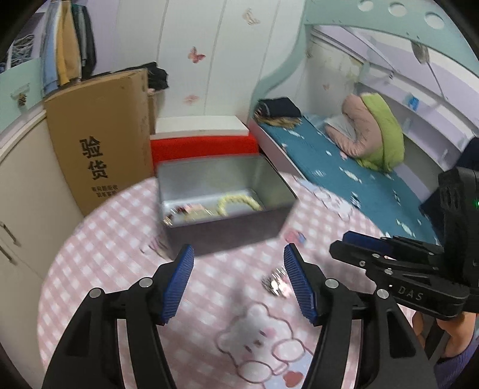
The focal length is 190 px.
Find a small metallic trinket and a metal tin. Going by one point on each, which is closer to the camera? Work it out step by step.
Small metallic trinket: at (275, 284), depth ≈ 19.4 cm
Metal tin: at (227, 221), depth ≈ 17.3 cm
Compare the depths: 17.3 < 19.4
Closer to the camera: metal tin
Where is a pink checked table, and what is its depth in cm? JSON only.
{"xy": [99, 239], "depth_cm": 18.7}
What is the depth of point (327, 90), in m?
1.468
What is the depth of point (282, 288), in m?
0.192
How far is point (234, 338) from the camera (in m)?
0.144
